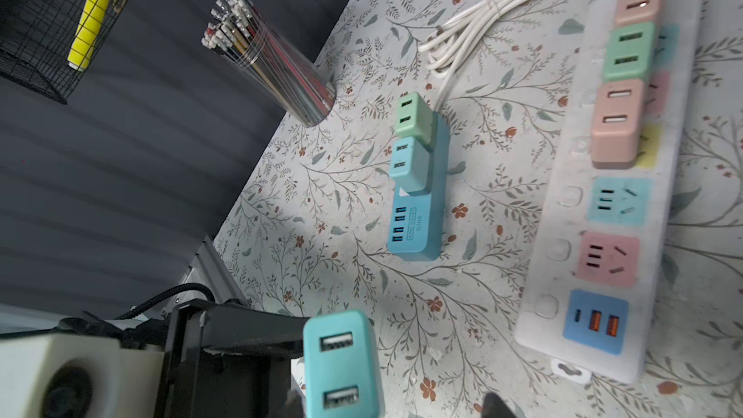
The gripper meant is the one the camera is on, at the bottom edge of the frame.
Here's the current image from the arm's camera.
1. Would moving the gripper 7.5 cm in its pointing direction leave it still before the white power strip located at <651, 269>?
[A] Yes
[B] No
[A]
2. wrist cam: the teal socket located at <618, 201> above or below the jaws' center line, how far
up by 0.6 cm
3. How far left/right must the TCP travel to sit in line with the white power strip located at <651, 269>?
[A] left by 17.4 cm
[B] right by 17.4 cm
[B]
4. Compute the distance along the gripper's forward axis from the finger tips to the teal socket located at <618, 201>.
[A] 64.7 cm
[B] 30.8 cm
[C] 14.7 cm
[C]
5. hmm, the teal socket located at <618, 201>... left of my hand or right?
[A] left
[B] right
[B]
